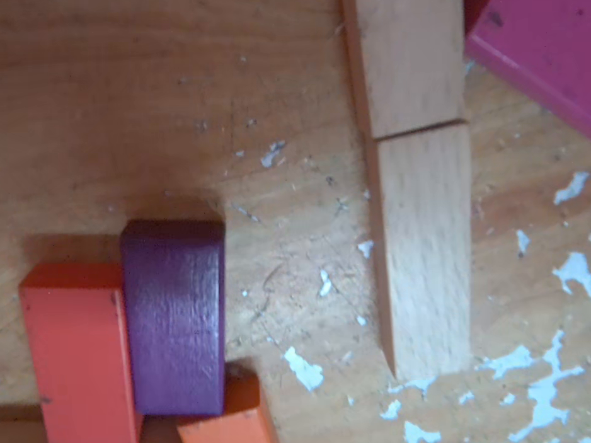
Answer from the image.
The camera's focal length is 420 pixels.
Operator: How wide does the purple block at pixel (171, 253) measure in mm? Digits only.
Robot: 29
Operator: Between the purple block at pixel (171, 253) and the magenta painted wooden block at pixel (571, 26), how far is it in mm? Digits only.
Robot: 113
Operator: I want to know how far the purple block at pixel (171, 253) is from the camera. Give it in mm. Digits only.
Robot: 119
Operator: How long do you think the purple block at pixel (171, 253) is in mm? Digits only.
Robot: 61
